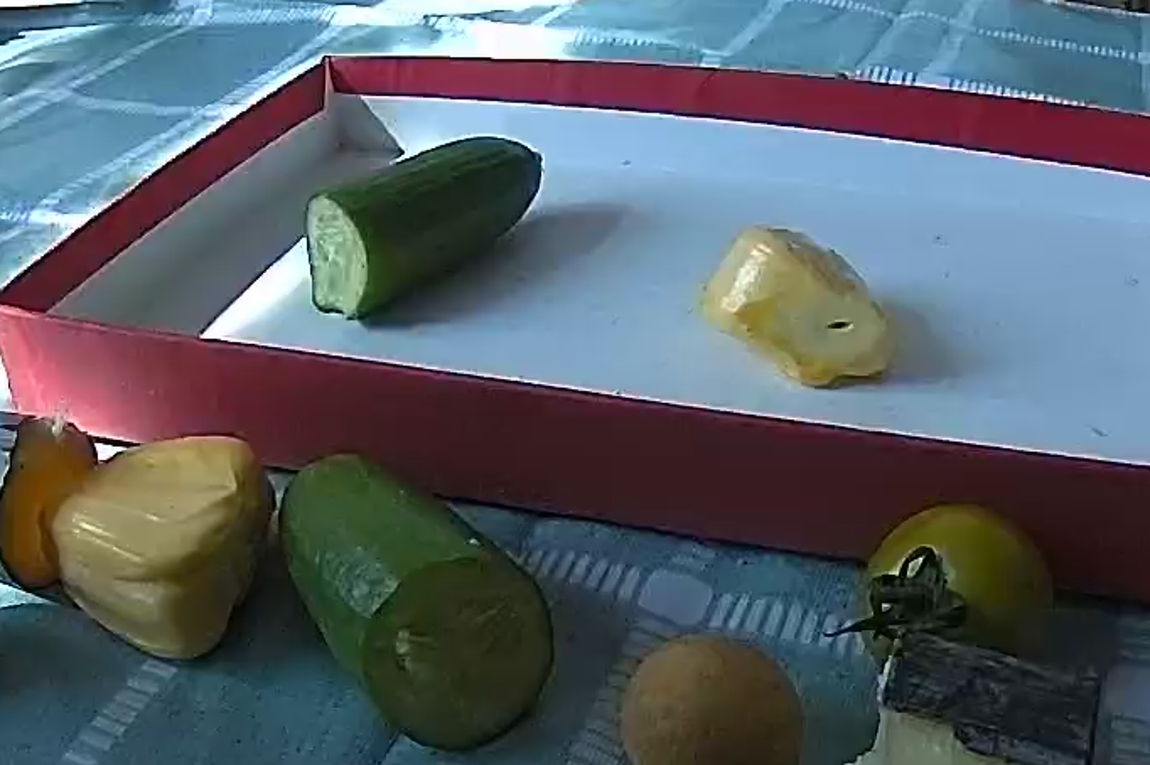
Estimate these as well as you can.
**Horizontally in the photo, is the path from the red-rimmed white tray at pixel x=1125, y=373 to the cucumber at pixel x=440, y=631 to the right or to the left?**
left

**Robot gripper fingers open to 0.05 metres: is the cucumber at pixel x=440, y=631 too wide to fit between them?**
Nope

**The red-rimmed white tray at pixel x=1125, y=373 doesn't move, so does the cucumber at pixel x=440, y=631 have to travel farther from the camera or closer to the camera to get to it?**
farther

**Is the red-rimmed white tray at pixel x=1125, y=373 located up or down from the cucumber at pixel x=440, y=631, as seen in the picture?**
up

